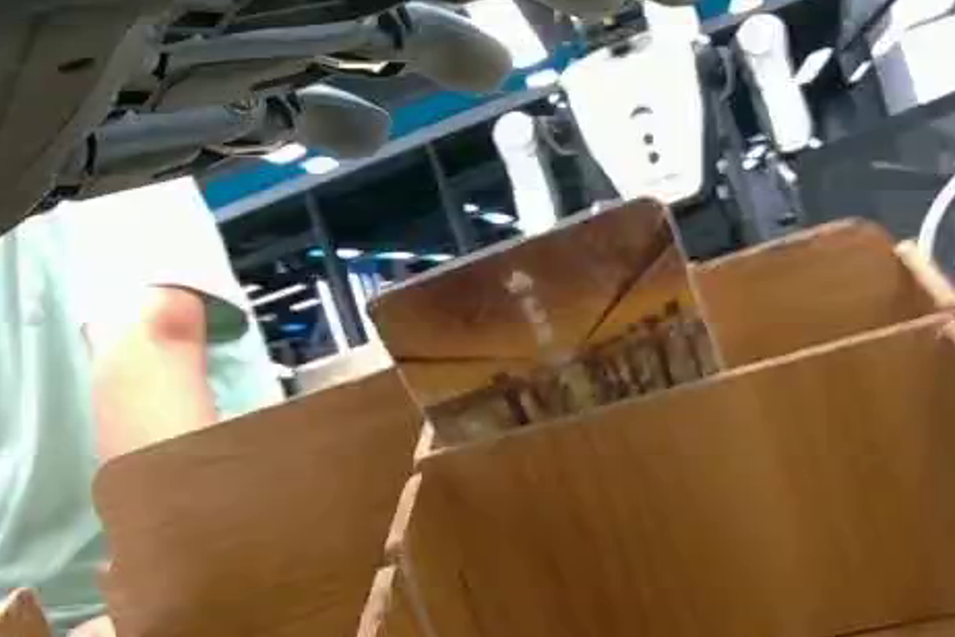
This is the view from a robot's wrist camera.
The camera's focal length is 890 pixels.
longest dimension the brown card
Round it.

~0.05m

